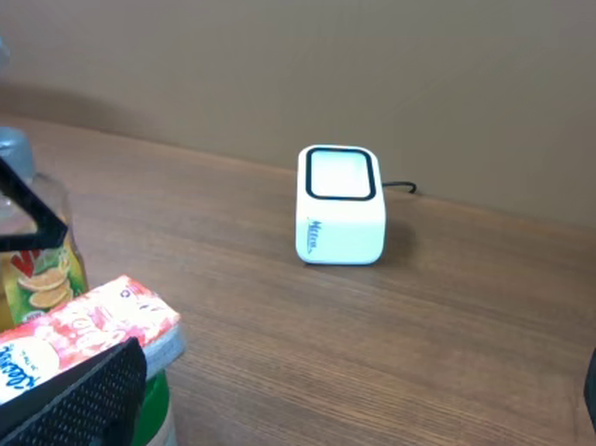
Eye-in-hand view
How far left/right must the TCP travel to sit in line with the yellow bottle? I need it in cm. 20.0 cm left.
The yellow bottle: how far in front of the fingers, along the direction the hand points? I need it in cm. 14.7 cm.
